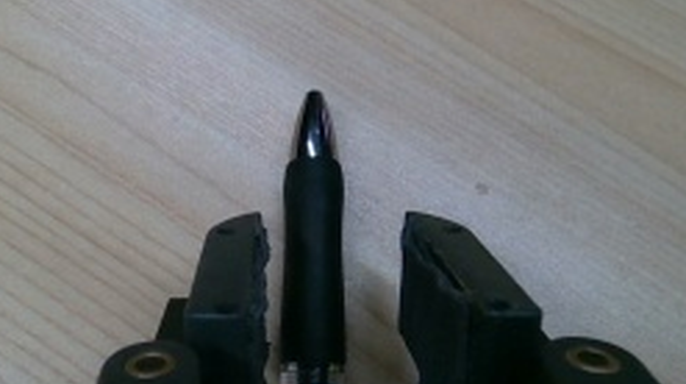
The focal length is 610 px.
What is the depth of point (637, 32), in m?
0.137
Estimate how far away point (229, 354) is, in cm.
7.2
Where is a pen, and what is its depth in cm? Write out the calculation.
Position in the image: (315, 179)
Edge pixels: (283, 322), (344, 323)
Apparent size = sqrt((344 - 283)**2 + (323 - 322)**2) = 61 px
Actual size ~ 1.0 cm
Distance from the camera = focal length * actual size / apparent size = 610 * 1.0 / 61 = 10.0 cm
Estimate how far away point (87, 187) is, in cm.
12.4
